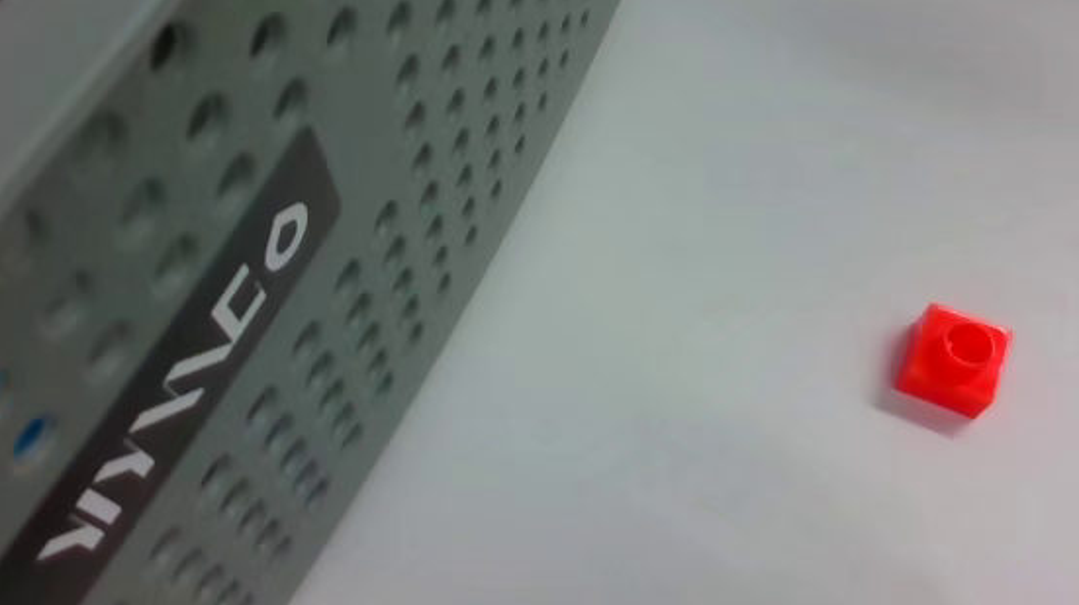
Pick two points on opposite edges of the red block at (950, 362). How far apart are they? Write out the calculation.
Actual size ≈ 1.8 cm
Opposite edges: (935, 405), (966, 317)
Size in pixels = √((966 - 935)² + (405 - 317)²) = 93 px
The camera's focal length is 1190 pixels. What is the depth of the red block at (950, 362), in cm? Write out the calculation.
Distance = focal length × actual size / size in pixels = 1190 × 1.8 / 93 = 23.0 cm
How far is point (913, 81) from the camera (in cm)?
25.8
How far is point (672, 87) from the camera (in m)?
0.261
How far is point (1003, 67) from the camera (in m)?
0.258
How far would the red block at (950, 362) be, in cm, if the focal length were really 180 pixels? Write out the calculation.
Distance = focal length × actual size / size in pixels = 180 × 1.8 / 93 = 3.5 cm
